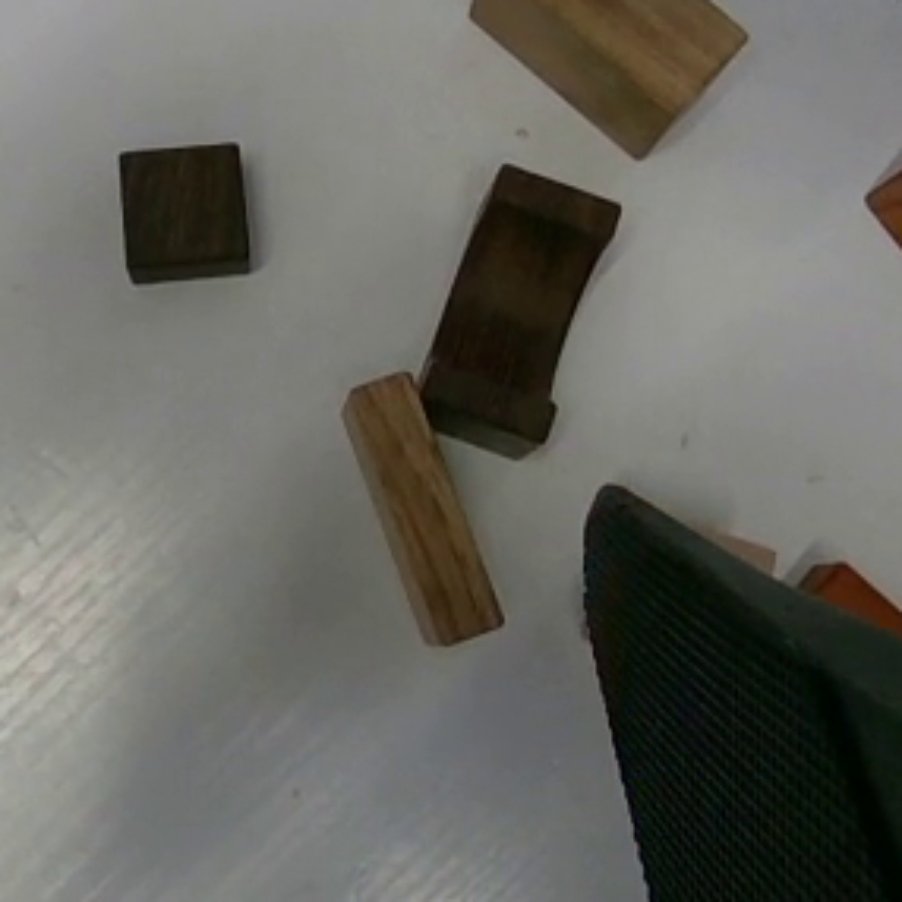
Input: Between the dark arch and the dark square block seen at (184,209), which would max() with key set to pixel x return, the dark square block seen at (184,209) or the dark arch?
Output: the dark arch
Input: If the robot clears objects from right to left in the image, which does it pick first, the dark square block seen at (184,209) or the dark arch?
Output: the dark arch
